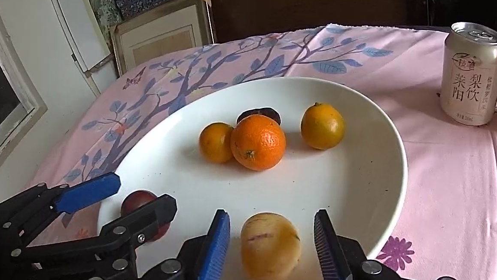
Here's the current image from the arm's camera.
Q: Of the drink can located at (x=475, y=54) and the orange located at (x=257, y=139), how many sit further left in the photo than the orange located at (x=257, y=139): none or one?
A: none
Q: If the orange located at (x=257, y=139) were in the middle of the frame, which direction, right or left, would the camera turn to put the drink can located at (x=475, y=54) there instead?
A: right
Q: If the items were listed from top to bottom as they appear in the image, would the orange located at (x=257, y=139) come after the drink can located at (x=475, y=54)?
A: yes
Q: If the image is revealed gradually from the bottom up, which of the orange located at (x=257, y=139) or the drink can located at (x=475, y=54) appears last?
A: the drink can
